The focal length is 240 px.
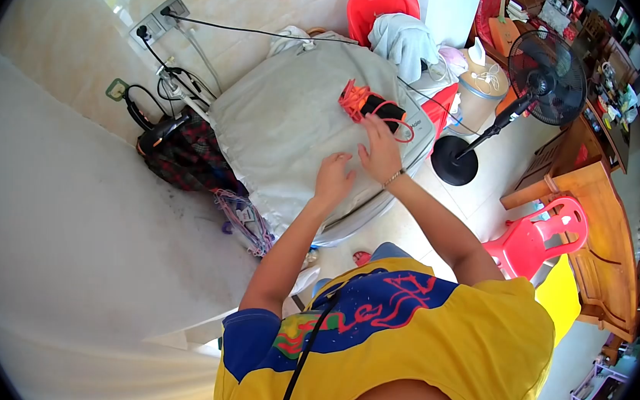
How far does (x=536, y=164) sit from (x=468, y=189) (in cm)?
57.5

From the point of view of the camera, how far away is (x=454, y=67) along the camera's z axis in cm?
93.7

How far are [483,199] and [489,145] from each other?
0.413m

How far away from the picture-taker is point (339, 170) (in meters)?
0.472

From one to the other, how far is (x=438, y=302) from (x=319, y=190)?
304 mm

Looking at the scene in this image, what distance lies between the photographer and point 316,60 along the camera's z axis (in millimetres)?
658

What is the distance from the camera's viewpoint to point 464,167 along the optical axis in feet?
4.430

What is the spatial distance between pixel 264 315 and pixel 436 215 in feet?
1.141

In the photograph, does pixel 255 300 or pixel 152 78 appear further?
pixel 152 78

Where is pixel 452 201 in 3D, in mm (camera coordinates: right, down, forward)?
(882, 16, 1383)

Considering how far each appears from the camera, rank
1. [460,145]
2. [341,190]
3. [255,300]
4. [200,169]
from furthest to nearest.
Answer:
1. [460,145]
2. [200,169]
3. [341,190]
4. [255,300]

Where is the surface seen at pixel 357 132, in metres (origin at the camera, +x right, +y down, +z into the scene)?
(0.099, -0.176, 0.596)

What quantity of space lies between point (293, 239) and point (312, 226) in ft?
0.158

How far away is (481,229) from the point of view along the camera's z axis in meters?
1.294

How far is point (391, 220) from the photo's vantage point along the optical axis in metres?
1.353

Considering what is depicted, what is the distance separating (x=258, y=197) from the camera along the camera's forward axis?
610mm

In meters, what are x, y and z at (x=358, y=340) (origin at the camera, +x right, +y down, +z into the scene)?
(0.047, 0.173, 0.250)

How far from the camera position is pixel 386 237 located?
54.30 inches

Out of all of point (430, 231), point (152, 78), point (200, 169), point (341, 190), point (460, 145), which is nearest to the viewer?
point (430, 231)

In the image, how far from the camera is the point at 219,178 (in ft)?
3.540

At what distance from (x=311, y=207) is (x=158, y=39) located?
2.214ft

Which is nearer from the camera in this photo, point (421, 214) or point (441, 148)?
point (421, 214)

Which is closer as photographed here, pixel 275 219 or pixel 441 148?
pixel 275 219
